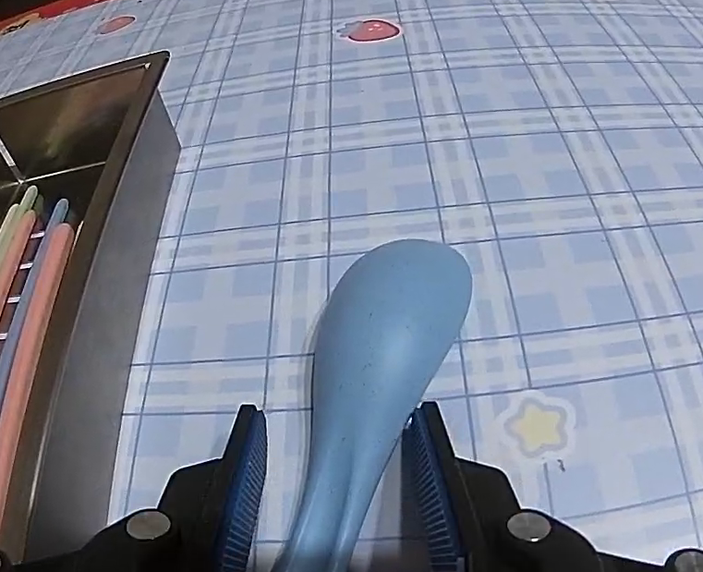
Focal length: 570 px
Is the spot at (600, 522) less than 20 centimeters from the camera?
yes

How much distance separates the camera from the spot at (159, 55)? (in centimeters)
18.9

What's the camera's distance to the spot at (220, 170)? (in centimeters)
20.6

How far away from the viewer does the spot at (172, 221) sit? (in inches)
7.5

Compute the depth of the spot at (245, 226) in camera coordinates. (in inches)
7.3

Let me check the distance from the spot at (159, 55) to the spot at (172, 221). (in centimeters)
6.3

